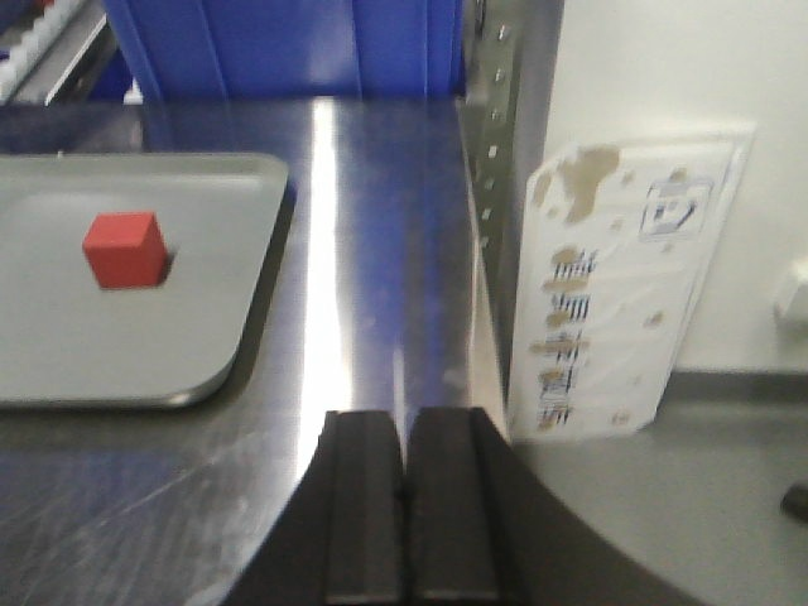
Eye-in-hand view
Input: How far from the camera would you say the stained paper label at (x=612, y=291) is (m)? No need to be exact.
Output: Roughly 0.96 m.
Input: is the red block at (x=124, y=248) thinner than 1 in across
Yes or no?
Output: No.
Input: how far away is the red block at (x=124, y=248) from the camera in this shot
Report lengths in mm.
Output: Roughly 369 mm.
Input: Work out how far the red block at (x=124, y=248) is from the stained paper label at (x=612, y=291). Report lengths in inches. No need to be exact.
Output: Roughly 30 in.
